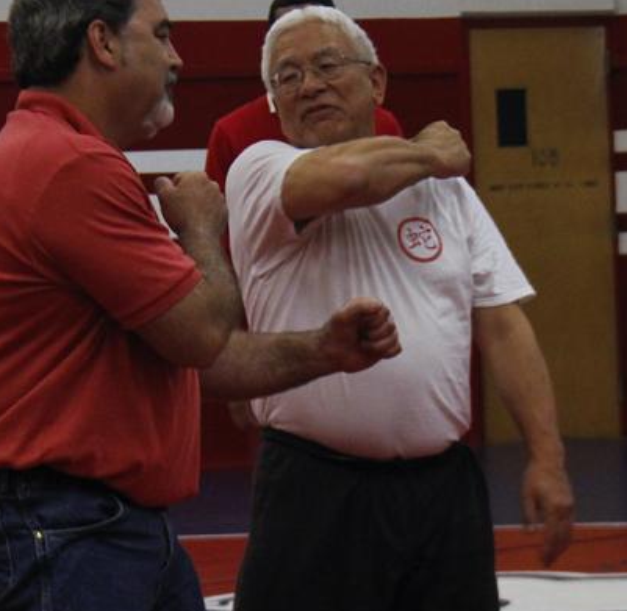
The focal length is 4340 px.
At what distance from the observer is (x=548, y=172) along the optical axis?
2157cm

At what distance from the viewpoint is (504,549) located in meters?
15.6

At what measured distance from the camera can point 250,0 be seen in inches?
785

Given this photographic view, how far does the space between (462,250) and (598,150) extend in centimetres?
1418

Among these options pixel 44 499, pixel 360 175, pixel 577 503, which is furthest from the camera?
pixel 577 503

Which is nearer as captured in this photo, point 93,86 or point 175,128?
point 93,86

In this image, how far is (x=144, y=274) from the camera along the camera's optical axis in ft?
20.2

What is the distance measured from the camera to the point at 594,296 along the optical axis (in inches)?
859

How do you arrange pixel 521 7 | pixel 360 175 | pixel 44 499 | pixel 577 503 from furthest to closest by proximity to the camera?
1. pixel 521 7
2. pixel 577 503
3. pixel 360 175
4. pixel 44 499

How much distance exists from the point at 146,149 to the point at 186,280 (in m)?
13.3

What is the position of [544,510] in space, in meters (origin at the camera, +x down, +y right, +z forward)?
(0.36, 0.41, 7.64)

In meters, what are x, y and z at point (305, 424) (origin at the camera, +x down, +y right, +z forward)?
(0.20, -0.01, 7.46)

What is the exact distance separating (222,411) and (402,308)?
12.5 metres

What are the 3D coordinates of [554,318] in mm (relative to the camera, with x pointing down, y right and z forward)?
(62, 1201, 21669)

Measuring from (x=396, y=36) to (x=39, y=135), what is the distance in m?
14.3

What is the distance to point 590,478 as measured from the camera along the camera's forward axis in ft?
62.2

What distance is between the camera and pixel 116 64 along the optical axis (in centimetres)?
649

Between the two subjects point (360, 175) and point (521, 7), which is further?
point (521, 7)

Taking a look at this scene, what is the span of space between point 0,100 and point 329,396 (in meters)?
11.8

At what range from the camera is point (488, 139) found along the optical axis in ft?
69.6

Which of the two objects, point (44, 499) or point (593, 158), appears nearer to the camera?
point (44, 499)

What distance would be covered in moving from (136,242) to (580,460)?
14.1 m

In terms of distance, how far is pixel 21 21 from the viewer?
6.47 meters
